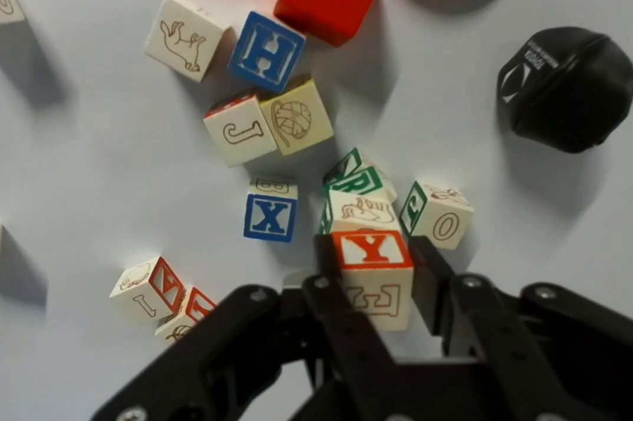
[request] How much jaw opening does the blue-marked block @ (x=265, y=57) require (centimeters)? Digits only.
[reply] 2.9
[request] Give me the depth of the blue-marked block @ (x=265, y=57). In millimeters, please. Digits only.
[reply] 208
